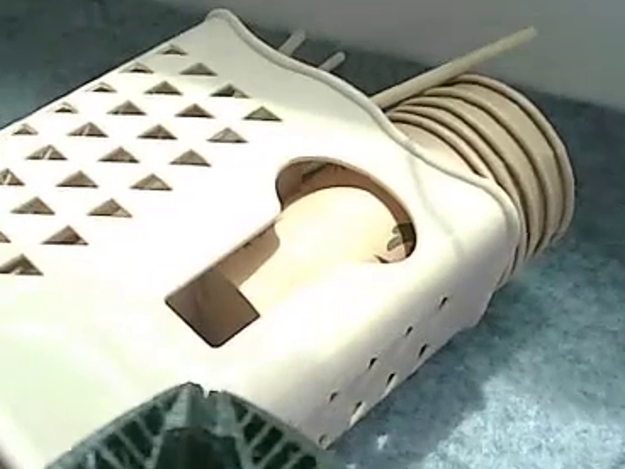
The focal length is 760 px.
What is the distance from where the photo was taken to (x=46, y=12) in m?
0.409

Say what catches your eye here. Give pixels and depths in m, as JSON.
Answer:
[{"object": "cups", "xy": [508, 157], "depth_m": 0.260}]

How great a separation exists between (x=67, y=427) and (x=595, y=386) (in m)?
0.194

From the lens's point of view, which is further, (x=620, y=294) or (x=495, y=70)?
(x=495, y=70)

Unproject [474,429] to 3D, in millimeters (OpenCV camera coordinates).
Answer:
(56, 67, 268)

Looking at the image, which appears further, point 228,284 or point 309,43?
point 309,43

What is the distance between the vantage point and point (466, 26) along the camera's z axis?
386mm

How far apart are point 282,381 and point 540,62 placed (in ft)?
0.848

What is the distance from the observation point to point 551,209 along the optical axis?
0.889 feet

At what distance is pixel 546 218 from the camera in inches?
10.74

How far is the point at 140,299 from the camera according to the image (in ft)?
0.661

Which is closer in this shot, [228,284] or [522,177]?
[228,284]

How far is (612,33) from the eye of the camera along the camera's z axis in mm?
368

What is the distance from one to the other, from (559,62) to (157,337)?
272 millimetres

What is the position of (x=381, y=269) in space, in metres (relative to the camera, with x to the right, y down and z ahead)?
(0.020, 0.010, 0.221)

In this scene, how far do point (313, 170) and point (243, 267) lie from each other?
49 millimetres

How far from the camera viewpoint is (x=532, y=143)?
0.267 meters

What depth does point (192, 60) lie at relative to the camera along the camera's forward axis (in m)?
0.281
